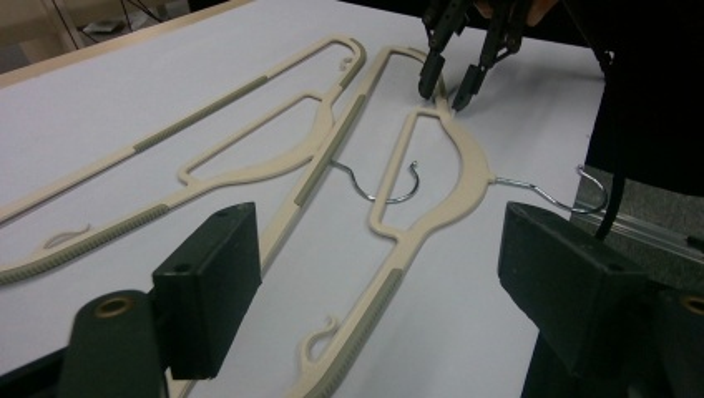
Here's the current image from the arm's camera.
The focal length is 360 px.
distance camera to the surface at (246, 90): 35 centimeters
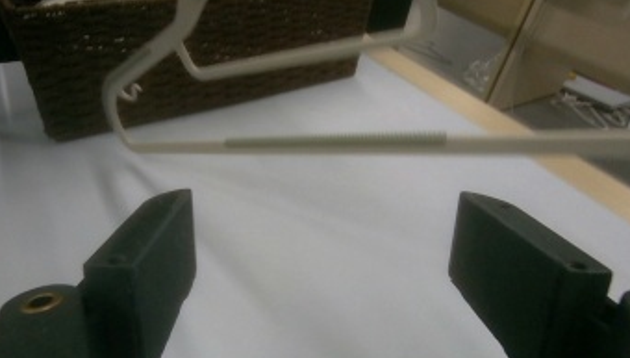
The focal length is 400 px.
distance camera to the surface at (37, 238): 29 centimeters
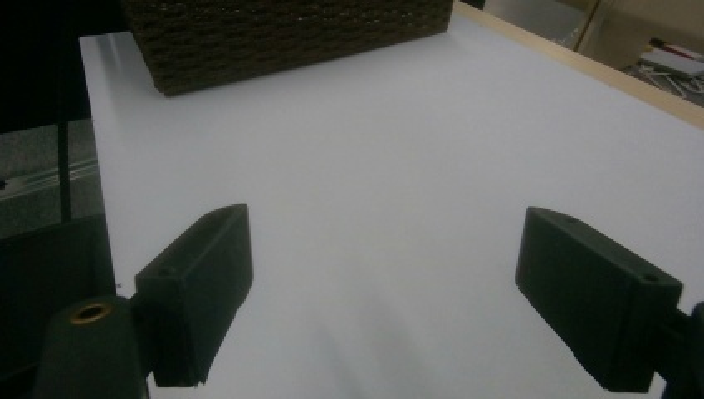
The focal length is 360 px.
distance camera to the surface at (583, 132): 34 centimeters
